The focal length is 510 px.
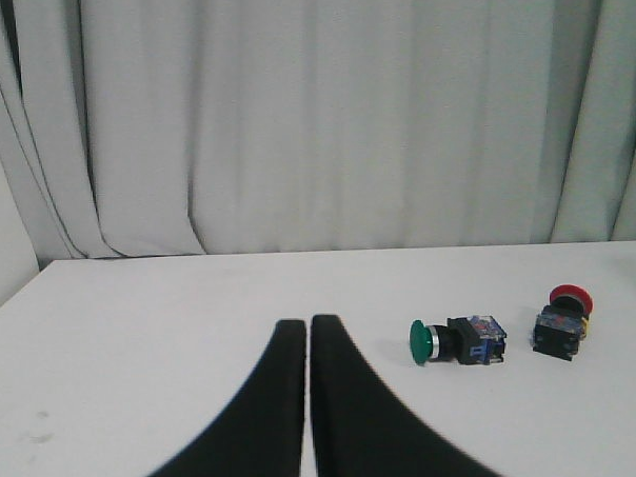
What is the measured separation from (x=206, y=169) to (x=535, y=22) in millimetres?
412

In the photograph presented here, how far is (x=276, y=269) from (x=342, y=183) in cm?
13.9

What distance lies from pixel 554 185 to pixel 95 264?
60.7 centimetres

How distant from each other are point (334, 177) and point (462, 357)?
288 mm

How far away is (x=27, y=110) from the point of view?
1.901 ft

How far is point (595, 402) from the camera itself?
0.420m

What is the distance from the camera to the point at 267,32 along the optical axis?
0.567 metres

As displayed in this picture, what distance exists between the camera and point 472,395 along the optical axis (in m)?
0.434

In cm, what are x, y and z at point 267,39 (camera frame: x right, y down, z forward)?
(-5.6, -22.2, 57.1)

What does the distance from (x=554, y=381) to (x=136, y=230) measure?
508 millimetres

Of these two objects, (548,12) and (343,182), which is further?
(343,182)

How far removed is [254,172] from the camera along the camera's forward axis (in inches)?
25.56

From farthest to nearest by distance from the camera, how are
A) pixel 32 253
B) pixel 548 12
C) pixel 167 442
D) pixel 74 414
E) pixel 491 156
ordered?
1. pixel 32 253
2. pixel 491 156
3. pixel 548 12
4. pixel 74 414
5. pixel 167 442

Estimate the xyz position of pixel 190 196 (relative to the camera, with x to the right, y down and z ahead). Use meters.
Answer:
(-0.165, -0.054, 0.664)

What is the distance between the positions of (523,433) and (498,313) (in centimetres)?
16.6

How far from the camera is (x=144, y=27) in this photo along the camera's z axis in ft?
1.785

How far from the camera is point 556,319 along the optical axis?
47.3 cm

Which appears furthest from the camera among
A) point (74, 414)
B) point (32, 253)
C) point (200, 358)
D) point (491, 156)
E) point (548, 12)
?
point (32, 253)

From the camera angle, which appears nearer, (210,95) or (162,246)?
(210,95)

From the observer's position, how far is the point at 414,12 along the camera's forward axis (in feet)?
1.839

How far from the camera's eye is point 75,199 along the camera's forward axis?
0.638 meters

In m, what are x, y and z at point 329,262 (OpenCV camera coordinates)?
(0.014, 0.031, 0.671)

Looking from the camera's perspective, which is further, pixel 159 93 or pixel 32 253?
pixel 32 253
